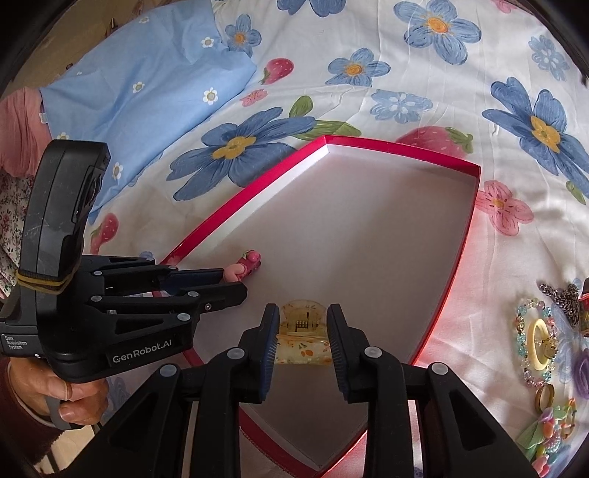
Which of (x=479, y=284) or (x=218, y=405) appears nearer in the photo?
(x=218, y=405)

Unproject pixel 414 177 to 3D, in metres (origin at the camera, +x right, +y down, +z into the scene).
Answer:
(0.127, -0.082, 0.216)

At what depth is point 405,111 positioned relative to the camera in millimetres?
308

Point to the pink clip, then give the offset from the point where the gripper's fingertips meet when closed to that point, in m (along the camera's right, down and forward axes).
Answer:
(247,267), offset (-0.044, -0.024, 0.056)

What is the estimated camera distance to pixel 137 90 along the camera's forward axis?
17.72 inches

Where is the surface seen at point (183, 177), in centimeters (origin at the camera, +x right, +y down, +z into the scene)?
(-21.0, -13.6, 35.8)

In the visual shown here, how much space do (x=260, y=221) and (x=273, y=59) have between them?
0.572 m

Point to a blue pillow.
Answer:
(147, 74)

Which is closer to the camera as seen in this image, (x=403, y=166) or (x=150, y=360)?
(x=150, y=360)

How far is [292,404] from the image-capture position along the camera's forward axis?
0.114m

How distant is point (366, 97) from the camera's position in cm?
33.8

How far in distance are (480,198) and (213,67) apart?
70.8cm

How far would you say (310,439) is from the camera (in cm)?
9.7

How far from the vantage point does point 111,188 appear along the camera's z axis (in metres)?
0.408

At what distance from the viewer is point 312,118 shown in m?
0.361

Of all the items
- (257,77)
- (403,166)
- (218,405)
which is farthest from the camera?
(257,77)

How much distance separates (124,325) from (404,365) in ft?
0.401

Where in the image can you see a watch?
(563, 302)

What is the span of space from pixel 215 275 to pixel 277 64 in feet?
2.076

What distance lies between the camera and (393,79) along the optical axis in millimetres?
335
